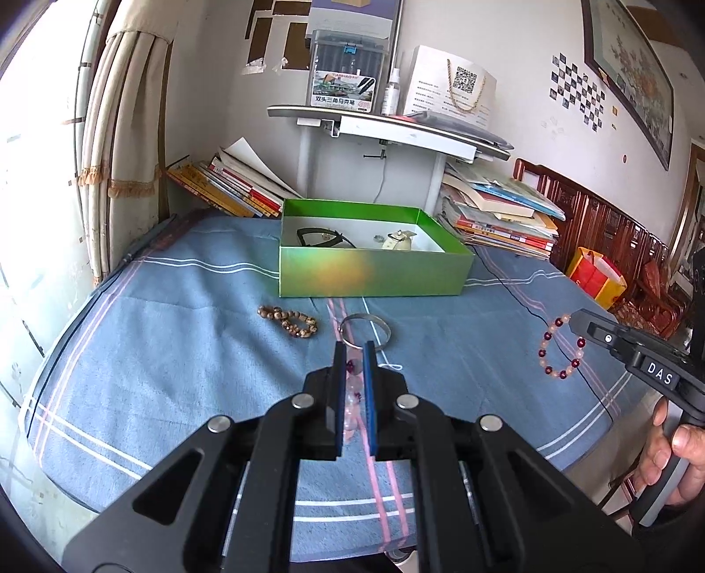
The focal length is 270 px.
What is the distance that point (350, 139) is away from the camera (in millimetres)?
636

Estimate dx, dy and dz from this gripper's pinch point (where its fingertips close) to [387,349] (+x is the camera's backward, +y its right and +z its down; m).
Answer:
(-0.163, 0.040, 0.043)

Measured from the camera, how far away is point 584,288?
73.3 centimetres

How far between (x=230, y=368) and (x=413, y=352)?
0.647 feet

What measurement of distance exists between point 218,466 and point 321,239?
1.527 ft

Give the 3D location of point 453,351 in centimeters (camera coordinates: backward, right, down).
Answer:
(-30.1, 12.1, 8.6)

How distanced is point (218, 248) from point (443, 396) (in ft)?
1.331

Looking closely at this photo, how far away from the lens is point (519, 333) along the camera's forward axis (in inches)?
13.57

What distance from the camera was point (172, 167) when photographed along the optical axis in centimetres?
45.3

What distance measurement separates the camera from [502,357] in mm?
300

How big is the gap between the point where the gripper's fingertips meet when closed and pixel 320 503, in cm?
12.9

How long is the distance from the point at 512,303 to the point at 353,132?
38.7 centimetres

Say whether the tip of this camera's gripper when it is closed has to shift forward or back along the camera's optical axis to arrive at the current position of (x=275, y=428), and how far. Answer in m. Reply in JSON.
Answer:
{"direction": "back", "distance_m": 0.071}

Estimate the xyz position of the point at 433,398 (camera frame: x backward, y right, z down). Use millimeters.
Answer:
(-242, 81, 117)

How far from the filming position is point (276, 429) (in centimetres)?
5.9

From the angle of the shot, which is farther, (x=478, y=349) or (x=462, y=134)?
(x=462, y=134)

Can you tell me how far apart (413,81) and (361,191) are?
1.104 ft

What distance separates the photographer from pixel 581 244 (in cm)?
93.0

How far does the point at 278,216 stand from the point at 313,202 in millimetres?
118

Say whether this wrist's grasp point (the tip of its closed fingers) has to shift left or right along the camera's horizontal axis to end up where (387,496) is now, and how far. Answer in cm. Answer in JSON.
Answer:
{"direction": "right", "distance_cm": 2.7}

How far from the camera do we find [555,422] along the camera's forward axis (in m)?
0.210

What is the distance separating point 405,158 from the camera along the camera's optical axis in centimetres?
68.1

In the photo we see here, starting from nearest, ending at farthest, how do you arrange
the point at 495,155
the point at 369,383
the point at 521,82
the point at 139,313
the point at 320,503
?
the point at 369,383 < the point at 320,503 < the point at 139,313 < the point at 495,155 < the point at 521,82

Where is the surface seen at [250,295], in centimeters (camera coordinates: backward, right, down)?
(-33.6, -13.3, 2.0)

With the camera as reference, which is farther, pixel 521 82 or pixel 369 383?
pixel 521 82

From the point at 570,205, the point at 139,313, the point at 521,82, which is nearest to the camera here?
the point at 139,313

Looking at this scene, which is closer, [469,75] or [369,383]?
[369,383]
